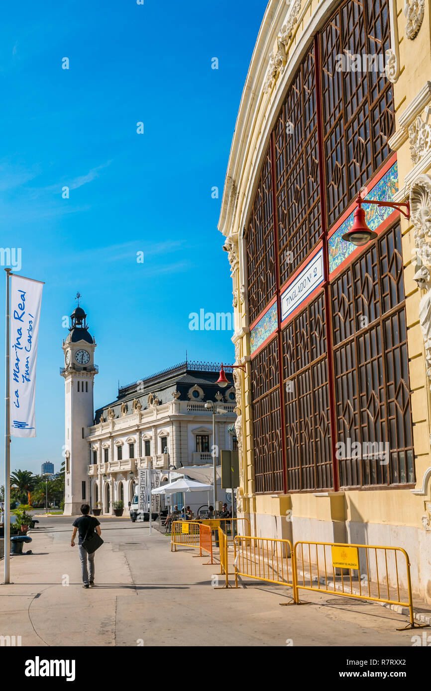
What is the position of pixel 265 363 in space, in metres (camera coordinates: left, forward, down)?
(-1.66, 23.08, 0.59)

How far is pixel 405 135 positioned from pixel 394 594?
7281 mm

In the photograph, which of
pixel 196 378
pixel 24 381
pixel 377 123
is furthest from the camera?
pixel 196 378

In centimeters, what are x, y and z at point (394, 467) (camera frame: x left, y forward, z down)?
(-318, 1236, 217)

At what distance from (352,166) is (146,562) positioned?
40.0 feet

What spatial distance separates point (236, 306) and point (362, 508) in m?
15.1

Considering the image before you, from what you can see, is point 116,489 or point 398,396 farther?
point 116,489

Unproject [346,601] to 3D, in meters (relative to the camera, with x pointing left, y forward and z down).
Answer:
(-2.12, 11.26, 4.14)

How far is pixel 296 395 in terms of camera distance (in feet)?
62.3

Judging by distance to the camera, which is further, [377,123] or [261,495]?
[261,495]

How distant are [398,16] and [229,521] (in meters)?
27.1

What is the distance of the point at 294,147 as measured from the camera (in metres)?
19.2

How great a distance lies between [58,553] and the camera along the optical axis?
82.8ft

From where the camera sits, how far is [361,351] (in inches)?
550

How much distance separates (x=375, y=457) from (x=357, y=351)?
216 centimetres

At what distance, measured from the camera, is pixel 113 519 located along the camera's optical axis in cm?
6025

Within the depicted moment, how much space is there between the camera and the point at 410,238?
1127 cm

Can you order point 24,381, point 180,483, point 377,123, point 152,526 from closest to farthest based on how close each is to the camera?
point 377,123 → point 24,381 → point 180,483 → point 152,526

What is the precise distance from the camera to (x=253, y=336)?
25.0 meters

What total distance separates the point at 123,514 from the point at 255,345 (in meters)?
53.0

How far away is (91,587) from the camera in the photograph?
14.1 meters

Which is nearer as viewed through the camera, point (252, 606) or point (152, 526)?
point (252, 606)

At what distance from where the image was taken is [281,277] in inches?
813
